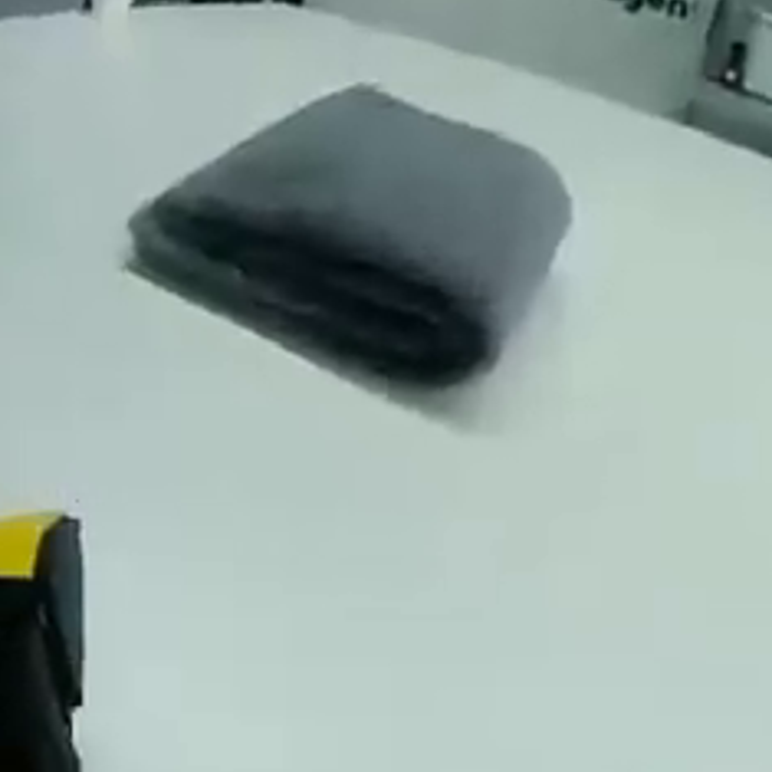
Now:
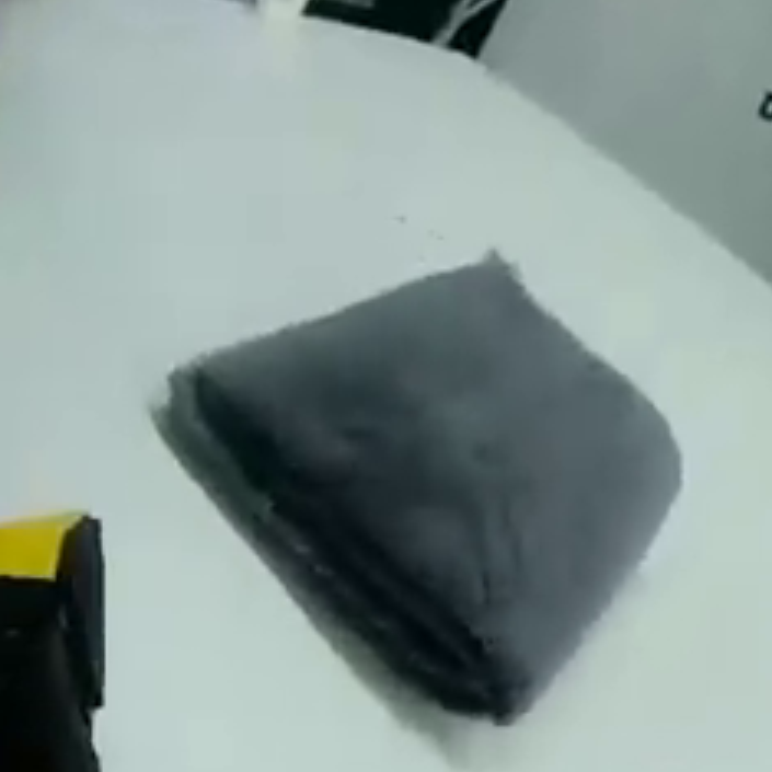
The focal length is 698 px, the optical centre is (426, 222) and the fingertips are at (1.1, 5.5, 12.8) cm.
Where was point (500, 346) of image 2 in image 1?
[386, 129]
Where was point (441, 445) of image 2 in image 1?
[359, 186]
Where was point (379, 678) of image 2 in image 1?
[361, 375]
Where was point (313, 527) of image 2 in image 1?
[281, 274]
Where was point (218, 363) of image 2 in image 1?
[167, 195]
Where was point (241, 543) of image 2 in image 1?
[225, 323]
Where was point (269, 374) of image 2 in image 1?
[210, 181]
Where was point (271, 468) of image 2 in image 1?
[232, 239]
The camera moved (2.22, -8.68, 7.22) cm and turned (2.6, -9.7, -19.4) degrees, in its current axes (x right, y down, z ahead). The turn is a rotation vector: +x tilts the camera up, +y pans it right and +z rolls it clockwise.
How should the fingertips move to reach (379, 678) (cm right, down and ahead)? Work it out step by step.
Same point in image 1: (361, 375)
Lens distortion: too large to triangulate
Estimated depth ~ 21.6 cm
Right of the camera ~ -1.7 cm
Down from the camera ~ 16.7 cm
Offset = (right, down, depth) - fingertips = (-1.7, 16.7, 21.6) - (1.1, 5.5, 12.8) = (-2.8, 11.2, 8.8) cm
Is that point where the fingertips would close? no
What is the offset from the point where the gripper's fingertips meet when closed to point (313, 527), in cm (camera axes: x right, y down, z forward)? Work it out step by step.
Same point in image 1: (281, 274)
Lens distortion: too large to triangulate
Estimated depth ~ 22.8 cm
Right of the camera ~ -4.0 cm
Down from the camera ~ 10.8 cm
Offset = (right, down, depth) - fingertips = (-4.0, 10.8, 22.8) - (1.1, 5.5, 12.8) = (-5.1, 5.3, 10.0) cm
Is that point where the fingertips would close? no
